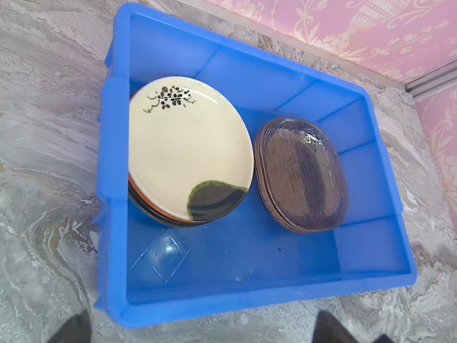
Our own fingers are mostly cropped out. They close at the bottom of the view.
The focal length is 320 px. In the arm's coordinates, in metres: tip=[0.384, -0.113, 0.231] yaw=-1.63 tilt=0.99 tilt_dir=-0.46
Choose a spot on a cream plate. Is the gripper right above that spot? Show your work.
Cream plate: at (188, 143)
Where the gripper would land: (66, 310)
Gap right in the picture ≈ 0.096 m
Gap up in the picture ≈ 0.154 m
Picture right, in the arm's axes = (cos(yaw), sin(yaw)) = (cos(-1.63), sin(-1.63)) = (-0.059, -0.998)
Picture up, in the arm's axes = (-sin(yaw), cos(yaw)) = (0.998, -0.059)
Move = gap right × picture right + gap up × picture up = 0.096 × (-0.059, -0.998) + 0.154 × (0.998, -0.059) = (0.148, -0.105) m
Goal = tip + move = (0.384, -0.113) + (0.148, -0.105) = (0.532, -0.218) m
Length of the move = √(0.148² + (-0.105)²) = 0.181 m
Lined up (within 0.02 m)? 0.181 ≥ 0.02, so no
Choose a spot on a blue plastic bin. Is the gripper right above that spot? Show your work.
Blue plastic bin: at (235, 264)
Where the gripper would land: (66, 310)
Gap right in the picture ≈ 0.173 m
Gap up in the picture ≈ 0.041 m
Picture right, in the arm's axes = (cos(yaw), sin(yaw)) = (cos(-1.63), sin(-1.63)) = (-0.059, -0.998)
Picture up, in the arm's axes = (-sin(yaw), cos(yaw)) = (0.998, -0.059)
Move = gap right × picture right + gap up × picture up = 0.173 × (-0.059, -0.998) + 0.041 × (0.998, -0.059) = (0.031, -0.175) m
Goal = tip + move = (0.384, -0.113) + (0.031, -0.175) = (0.415, -0.288) m
Length of the move = √(0.031² + (-0.175)²) = 0.178 m
Lined up (within 0.02 m)? 0.178 ≥ 0.02, so no
